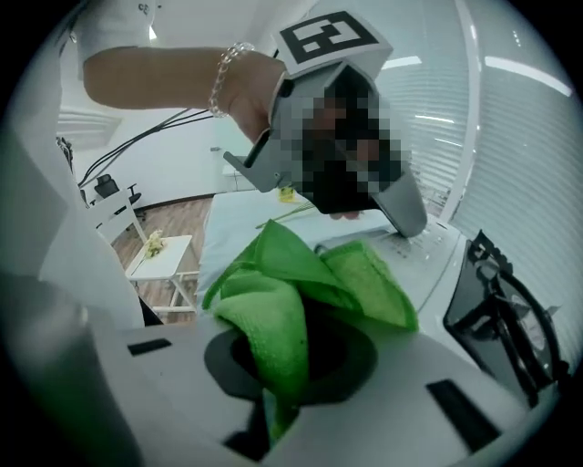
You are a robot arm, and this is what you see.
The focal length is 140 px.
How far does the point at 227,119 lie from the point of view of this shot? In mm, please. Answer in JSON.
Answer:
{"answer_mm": 2121}
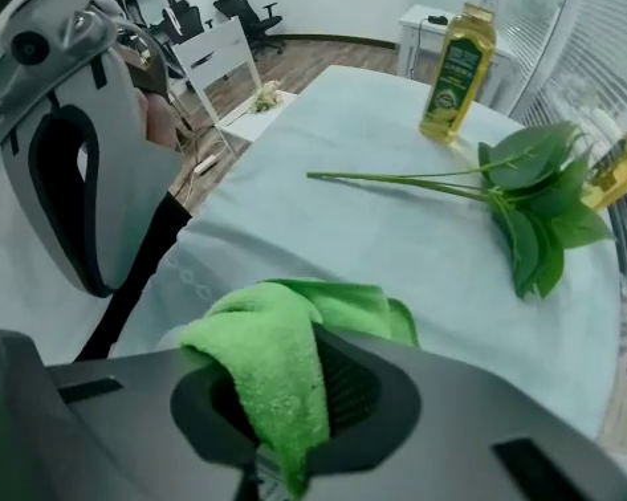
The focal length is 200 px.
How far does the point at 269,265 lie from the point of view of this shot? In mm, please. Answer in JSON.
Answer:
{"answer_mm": 181}
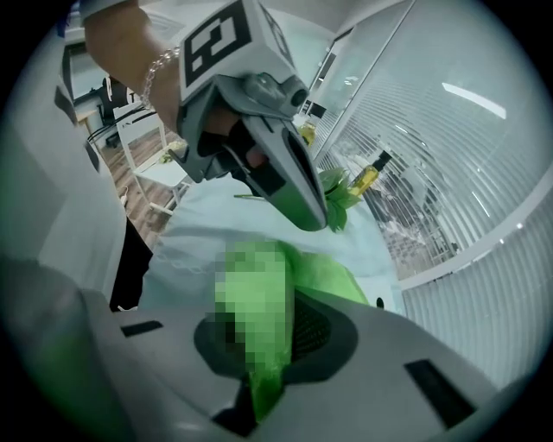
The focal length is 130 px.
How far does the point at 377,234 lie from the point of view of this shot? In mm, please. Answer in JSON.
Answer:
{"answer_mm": 394}
